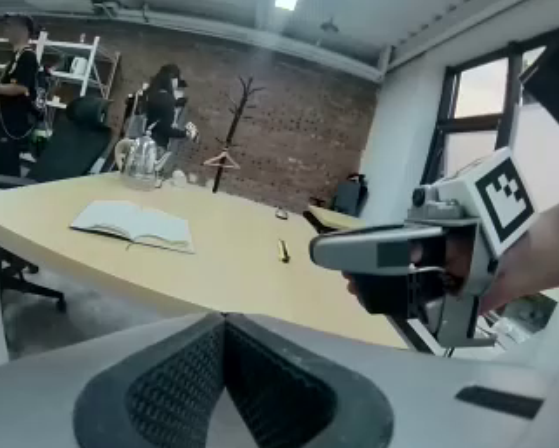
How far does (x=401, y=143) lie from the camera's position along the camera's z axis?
298.4cm

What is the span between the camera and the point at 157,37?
9.714 ft

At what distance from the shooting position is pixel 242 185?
3.685m

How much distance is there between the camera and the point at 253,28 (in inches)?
117.24

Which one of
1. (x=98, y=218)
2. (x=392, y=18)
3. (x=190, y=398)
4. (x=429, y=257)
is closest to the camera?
(x=190, y=398)

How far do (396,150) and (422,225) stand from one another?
3239mm

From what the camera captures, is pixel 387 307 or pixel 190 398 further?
pixel 387 307

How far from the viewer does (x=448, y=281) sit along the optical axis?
20.7 cm

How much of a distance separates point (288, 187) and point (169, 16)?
296.1 centimetres

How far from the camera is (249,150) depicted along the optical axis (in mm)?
3576

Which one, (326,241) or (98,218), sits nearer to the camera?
(326,241)

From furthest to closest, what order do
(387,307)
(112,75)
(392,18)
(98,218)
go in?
(112,75), (392,18), (98,218), (387,307)

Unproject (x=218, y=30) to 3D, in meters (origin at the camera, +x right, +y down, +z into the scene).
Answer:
(-0.706, -2.567, 2.862)

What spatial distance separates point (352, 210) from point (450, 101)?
5.512 feet

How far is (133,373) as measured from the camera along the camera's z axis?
0.061 metres

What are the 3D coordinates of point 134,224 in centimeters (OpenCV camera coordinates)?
(-33.6, 0.6, 55.5)

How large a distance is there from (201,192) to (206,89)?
2.773 meters

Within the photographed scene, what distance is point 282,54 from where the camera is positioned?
10.778 ft

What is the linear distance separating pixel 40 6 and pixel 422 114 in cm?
584.5

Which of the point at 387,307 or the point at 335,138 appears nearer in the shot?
the point at 387,307

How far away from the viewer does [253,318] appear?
10.9 cm

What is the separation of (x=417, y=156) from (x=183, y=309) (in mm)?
3051

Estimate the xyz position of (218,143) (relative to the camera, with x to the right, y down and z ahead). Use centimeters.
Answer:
(-83.4, -112.8, 349.7)
